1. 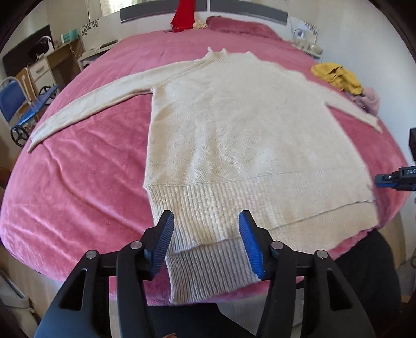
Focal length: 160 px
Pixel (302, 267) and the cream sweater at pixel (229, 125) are 0.24 m apart.
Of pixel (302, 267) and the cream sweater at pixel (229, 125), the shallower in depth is pixel (302, 267).
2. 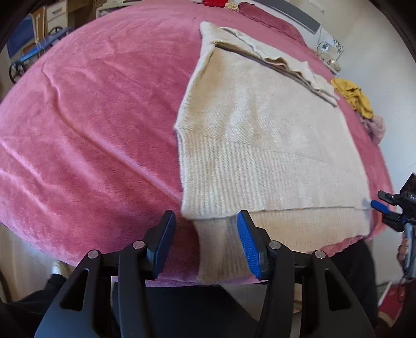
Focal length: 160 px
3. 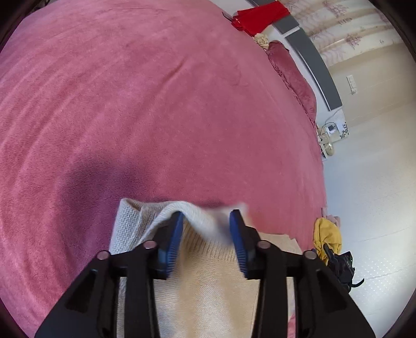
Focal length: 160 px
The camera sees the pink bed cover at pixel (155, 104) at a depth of 0.19 m.
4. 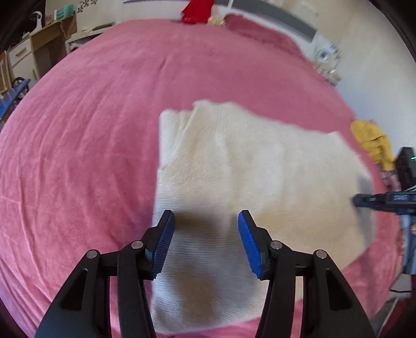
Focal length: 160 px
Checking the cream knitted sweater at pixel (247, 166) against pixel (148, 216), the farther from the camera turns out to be the cream knitted sweater at pixel (247, 166).
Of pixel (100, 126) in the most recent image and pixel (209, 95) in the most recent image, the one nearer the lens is pixel (100, 126) in the most recent image.
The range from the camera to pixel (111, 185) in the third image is 0.13 m.
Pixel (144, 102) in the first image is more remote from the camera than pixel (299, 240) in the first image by 0.14 m.
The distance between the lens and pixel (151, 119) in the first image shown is 0.26 m.
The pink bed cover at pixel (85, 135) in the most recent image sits 0.17 m from the camera.
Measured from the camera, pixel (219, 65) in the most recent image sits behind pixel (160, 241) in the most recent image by 0.26 m.
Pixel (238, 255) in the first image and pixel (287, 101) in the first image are 0.35 m apart.
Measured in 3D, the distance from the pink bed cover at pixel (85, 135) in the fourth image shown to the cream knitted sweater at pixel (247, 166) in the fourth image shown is 0.21 m.
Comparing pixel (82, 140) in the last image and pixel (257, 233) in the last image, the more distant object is pixel (82, 140) in the last image.
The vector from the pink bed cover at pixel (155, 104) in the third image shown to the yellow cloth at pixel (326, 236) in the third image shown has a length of 0.73 m.
